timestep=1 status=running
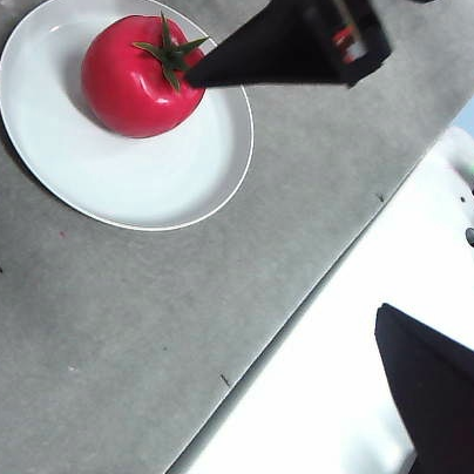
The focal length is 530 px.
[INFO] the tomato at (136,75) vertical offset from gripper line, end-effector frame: Up 25 mm
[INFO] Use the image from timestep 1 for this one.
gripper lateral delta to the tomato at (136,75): Left 27 mm
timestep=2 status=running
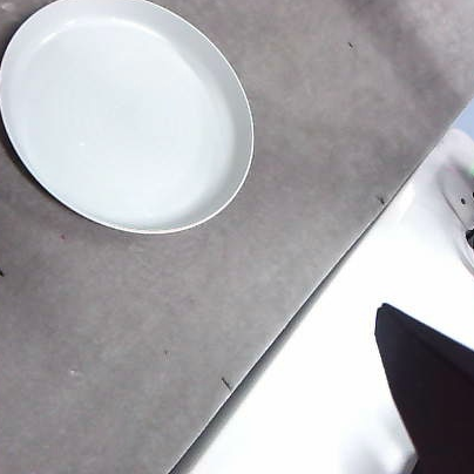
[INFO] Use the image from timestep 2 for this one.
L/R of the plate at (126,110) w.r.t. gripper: Left
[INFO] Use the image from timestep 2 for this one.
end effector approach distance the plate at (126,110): 278 mm
